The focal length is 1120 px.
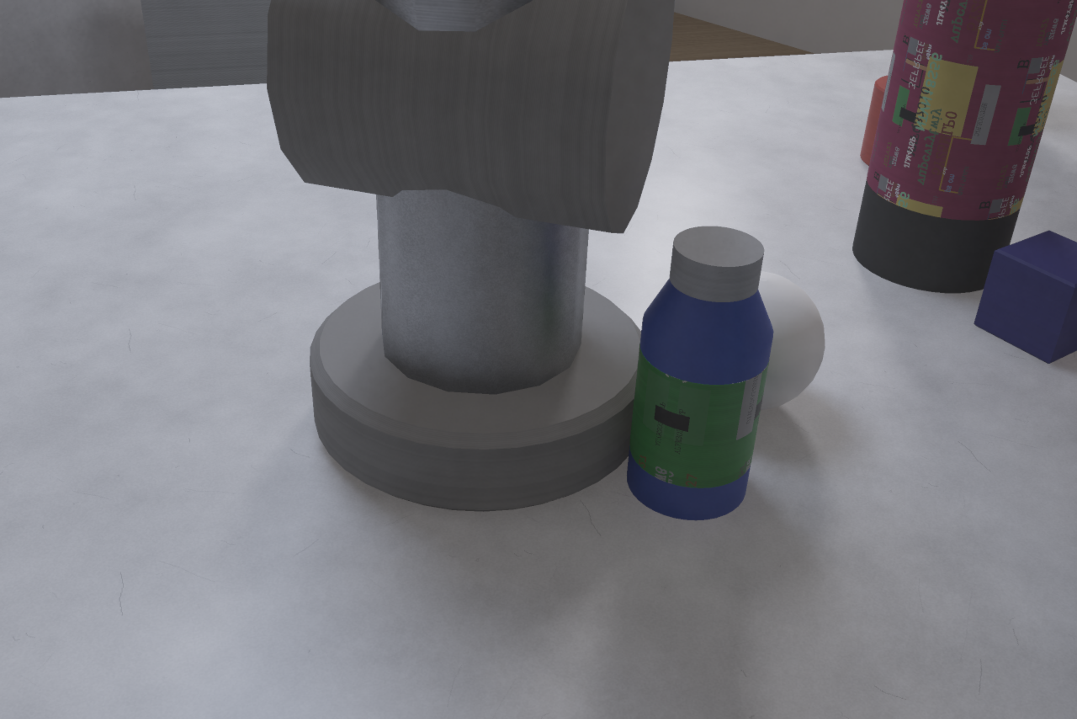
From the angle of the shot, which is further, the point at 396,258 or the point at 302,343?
the point at 302,343

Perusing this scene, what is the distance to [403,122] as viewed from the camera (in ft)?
1.133

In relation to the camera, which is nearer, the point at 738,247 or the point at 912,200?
the point at 738,247

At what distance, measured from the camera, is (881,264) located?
0.569m

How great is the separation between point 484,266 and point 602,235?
0.230 meters

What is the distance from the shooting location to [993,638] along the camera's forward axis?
363 mm

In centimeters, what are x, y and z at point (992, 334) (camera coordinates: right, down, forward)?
(21.3, -1.2, 52.7)

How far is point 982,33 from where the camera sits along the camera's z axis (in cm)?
49.3

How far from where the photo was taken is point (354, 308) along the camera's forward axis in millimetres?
456

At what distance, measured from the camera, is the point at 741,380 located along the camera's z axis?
37.7 centimetres

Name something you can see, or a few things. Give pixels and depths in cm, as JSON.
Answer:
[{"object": "bottle", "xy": [701, 377], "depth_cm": 37.4}]

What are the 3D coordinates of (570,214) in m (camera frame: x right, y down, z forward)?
(0.010, -0.046, 0.359)

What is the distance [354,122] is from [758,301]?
0.144 metres

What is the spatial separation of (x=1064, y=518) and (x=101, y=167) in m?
0.533

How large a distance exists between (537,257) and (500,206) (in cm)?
2.5

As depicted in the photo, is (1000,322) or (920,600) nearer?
(920,600)

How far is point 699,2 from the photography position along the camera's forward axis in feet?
14.357

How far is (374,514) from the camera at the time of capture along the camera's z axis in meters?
0.402
